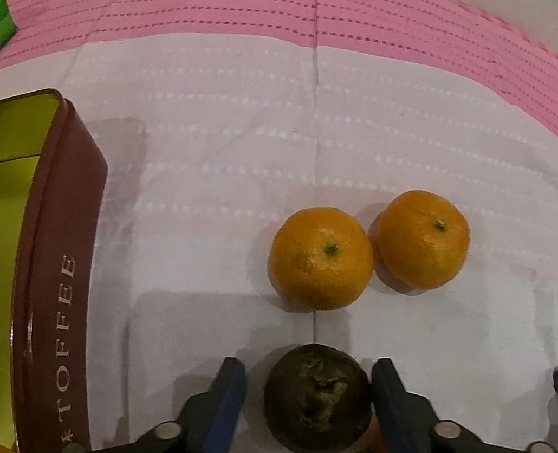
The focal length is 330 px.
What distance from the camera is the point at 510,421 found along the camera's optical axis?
114 millimetres

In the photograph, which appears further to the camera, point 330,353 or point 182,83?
point 182,83

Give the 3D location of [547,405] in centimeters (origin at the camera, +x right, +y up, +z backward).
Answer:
(14.5, -9.0, -11.6)

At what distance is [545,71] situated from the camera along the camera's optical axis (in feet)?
0.728

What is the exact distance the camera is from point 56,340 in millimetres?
93

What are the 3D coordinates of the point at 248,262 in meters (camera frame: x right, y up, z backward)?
(-0.012, -0.014, -0.132)

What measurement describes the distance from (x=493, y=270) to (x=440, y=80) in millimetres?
122

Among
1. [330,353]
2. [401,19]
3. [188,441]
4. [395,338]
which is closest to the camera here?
[188,441]

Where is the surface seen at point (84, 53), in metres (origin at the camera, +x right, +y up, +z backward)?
(-0.129, 0.119, -0.171)

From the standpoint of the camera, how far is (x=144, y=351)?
4.55 inches

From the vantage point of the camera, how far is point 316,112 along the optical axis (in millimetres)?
162

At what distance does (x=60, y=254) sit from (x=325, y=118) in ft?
0.434

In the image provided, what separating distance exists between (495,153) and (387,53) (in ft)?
0.299

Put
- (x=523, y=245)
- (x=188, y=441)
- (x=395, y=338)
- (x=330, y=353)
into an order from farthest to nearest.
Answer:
(x=523, y=245) → (x=395, y=338) → (x=330, y=353) → (x=188, y=441)

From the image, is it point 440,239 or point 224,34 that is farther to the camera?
point 224,34

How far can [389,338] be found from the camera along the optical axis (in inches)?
4.95

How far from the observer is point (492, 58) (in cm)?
20.8

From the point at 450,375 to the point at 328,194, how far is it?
0.098m

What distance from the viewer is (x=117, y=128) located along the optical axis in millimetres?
151

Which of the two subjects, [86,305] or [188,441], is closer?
[188,441]

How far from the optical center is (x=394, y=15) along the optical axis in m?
0.208

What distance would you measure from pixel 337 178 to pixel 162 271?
85 mm
